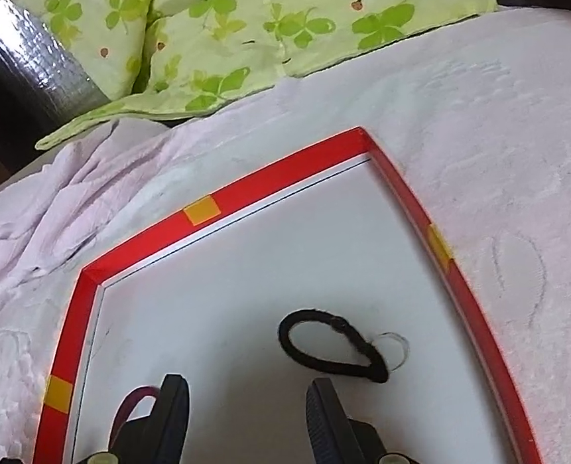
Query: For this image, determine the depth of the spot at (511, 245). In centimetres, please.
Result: Somewhere near 20.3 centimetres.
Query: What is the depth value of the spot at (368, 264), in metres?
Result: 0.229 metres or so.
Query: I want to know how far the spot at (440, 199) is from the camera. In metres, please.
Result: The depth is 0.247 metres.
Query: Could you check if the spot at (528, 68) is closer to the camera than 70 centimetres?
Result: yes
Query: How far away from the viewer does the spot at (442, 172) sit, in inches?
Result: Approximately 10.4 inches.
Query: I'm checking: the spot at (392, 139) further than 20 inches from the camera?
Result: no
